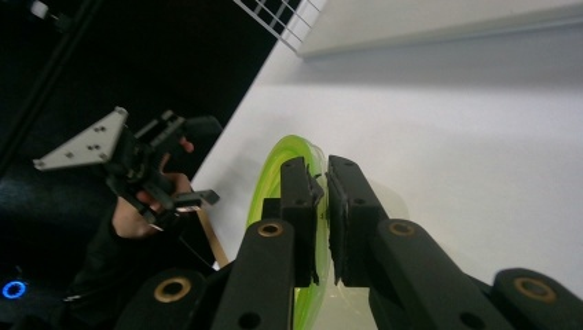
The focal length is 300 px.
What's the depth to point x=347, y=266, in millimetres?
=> 80mm.
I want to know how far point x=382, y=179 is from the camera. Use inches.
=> 8.6in.
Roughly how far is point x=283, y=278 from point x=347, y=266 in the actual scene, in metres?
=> 0.029m.
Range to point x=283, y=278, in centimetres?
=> 5.7cm.
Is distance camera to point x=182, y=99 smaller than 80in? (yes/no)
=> Yes.
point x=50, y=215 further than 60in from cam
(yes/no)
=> No.
